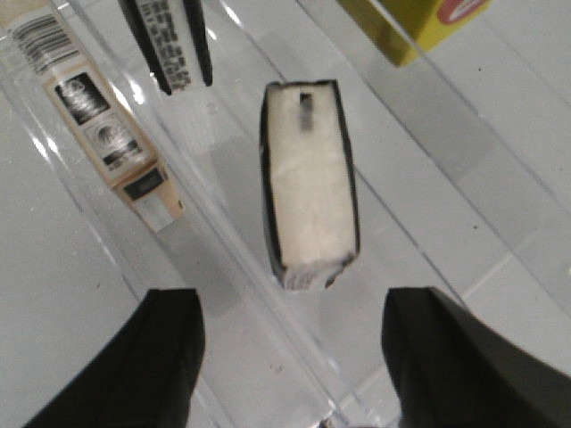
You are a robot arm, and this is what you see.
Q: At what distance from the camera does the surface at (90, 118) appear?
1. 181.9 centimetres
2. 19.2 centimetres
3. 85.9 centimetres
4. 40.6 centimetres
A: 2
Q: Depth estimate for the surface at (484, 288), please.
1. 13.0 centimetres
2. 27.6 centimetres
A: 2
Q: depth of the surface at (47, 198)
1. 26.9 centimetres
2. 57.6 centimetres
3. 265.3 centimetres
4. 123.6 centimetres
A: 1
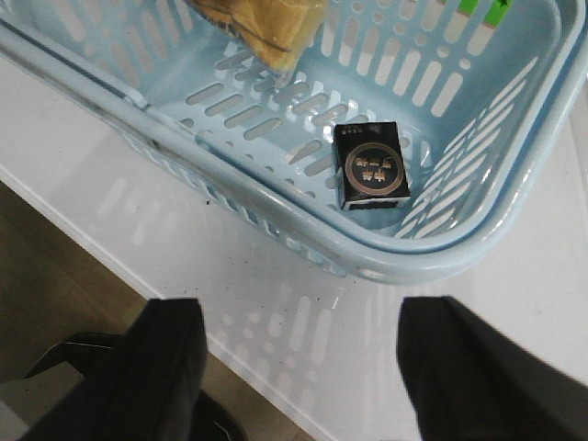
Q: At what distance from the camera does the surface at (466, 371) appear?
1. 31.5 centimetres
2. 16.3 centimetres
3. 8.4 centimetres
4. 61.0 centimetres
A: 3
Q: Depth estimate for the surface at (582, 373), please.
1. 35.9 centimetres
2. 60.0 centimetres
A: 1
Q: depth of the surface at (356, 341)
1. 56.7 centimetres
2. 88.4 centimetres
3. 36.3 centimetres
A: 3
